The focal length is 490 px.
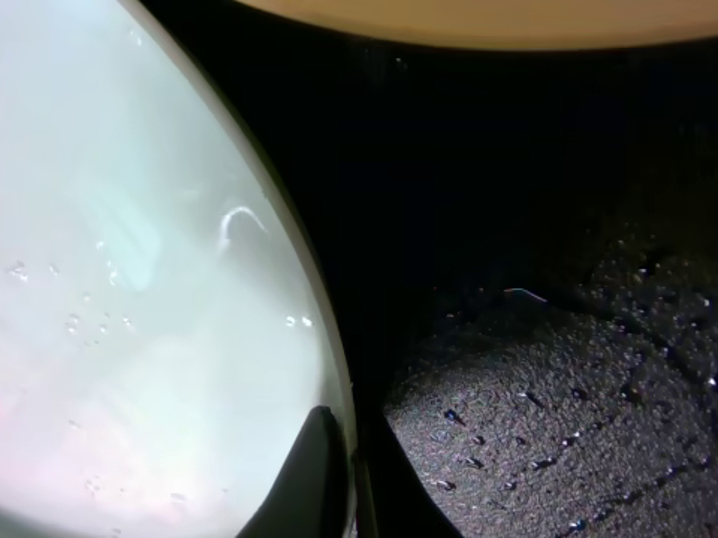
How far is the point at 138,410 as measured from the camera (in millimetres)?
117

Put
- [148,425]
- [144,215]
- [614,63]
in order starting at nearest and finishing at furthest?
[614,63] < [144,215] < [148,425]

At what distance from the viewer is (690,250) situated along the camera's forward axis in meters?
0.077

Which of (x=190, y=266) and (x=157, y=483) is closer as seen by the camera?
(x=190, y=266)

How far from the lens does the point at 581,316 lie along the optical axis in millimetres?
86

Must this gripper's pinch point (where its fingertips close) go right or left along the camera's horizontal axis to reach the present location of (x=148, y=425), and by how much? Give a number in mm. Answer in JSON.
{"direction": "left", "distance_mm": 47}

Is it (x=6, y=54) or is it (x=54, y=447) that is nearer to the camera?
(x=6, y=54)

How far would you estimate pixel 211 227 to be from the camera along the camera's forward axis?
0.090 meters

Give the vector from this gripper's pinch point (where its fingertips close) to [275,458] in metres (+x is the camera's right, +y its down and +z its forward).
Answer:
(-0.014, 0.009, 0.015)

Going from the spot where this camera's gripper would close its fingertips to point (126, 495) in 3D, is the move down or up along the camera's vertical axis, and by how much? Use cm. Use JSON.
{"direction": "down", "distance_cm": 2.8}

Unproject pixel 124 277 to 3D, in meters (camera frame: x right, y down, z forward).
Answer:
(-0.049, 0.002, 0.099)

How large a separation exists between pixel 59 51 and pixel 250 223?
0.044m

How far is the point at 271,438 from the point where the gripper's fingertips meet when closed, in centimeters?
2.0

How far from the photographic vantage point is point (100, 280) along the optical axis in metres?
0.101

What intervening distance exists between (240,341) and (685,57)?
8.8 cm

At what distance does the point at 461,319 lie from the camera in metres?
0.089

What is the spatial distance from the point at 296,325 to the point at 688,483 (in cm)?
8.0

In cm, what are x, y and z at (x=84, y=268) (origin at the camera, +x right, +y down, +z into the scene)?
(-5.9, 0.0, 10.0)

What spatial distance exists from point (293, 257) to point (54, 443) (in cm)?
9.8

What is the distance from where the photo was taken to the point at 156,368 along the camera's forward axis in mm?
110

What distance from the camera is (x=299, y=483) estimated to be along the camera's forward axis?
0.064 metres

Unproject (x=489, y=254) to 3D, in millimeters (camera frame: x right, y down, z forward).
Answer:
(22, -2, 84)

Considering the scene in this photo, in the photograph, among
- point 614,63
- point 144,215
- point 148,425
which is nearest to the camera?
point 614,63

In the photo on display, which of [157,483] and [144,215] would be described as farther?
[157,483]

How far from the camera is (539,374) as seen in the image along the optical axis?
0.302ft

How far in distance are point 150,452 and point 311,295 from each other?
0.228ft

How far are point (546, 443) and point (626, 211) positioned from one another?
0.048 m
